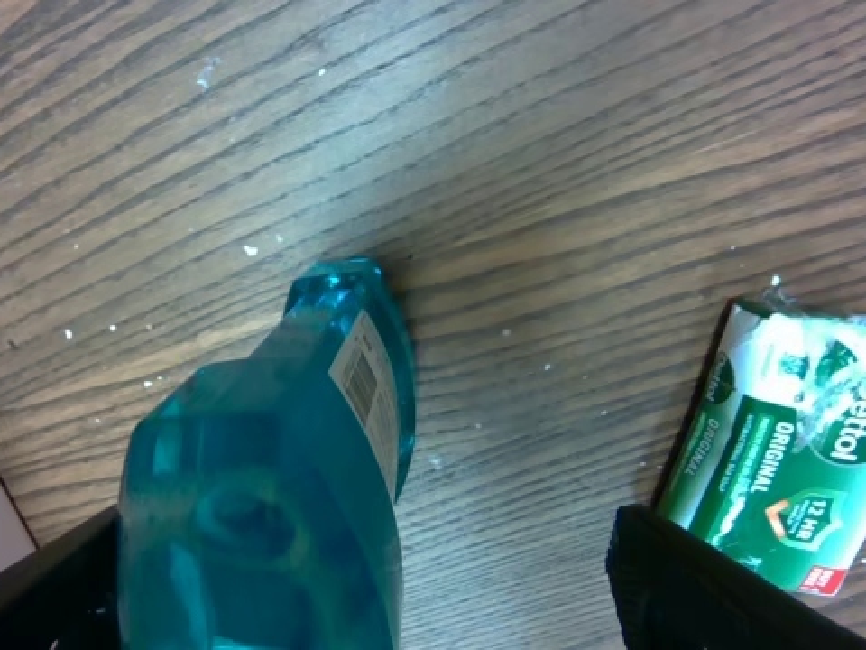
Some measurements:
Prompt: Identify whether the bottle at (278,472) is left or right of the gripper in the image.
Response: Left

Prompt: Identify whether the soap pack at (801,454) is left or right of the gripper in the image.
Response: Right

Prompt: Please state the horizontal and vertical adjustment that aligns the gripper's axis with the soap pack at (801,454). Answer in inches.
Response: Right by 5.0 inches; down by 1.4 inches

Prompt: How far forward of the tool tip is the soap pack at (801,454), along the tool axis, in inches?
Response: 2.7 inches

